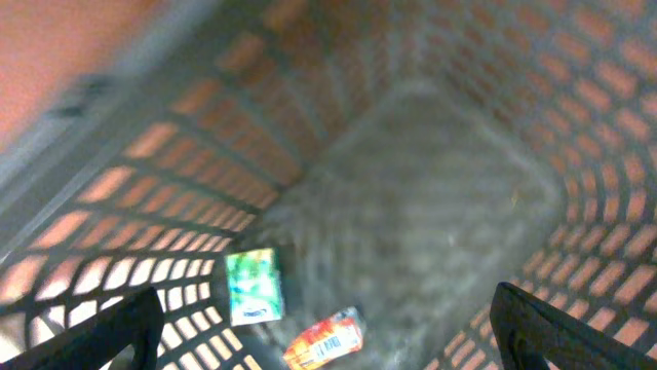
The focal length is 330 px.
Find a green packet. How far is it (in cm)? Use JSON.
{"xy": [252, 267], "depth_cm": 34.5}
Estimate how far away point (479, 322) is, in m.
0.30
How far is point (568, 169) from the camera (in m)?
0.32
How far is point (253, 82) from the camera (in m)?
0.21
